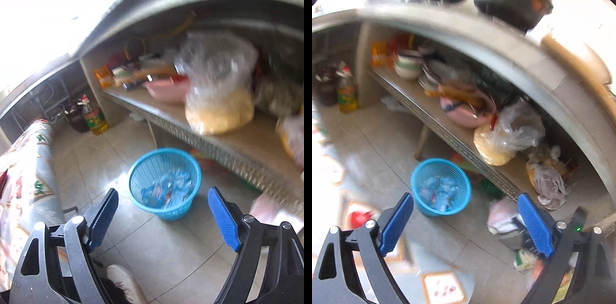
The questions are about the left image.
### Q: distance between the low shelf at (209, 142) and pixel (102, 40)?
0.508 meters

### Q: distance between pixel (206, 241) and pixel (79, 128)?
1.273 meters

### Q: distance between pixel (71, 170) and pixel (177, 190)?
0.794 meters

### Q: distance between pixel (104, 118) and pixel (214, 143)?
1.020 meters

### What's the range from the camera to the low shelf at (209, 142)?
0.322 meters

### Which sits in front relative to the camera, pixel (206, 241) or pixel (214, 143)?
Pixel (214, 143)

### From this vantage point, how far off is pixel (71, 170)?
0.931 meters

